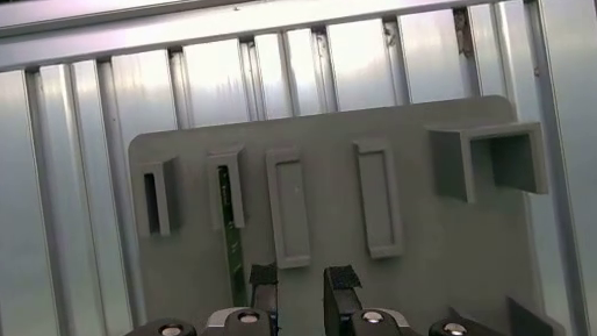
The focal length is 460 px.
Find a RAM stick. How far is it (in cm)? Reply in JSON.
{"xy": [236, 243], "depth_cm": 23.0}
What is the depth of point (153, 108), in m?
0.251
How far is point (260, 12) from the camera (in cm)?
25.3
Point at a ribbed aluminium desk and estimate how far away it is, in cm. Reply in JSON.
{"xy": [18, 207], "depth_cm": 24.9}
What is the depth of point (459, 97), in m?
0.250
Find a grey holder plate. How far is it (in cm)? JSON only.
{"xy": [424, 252], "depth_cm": 24.1}
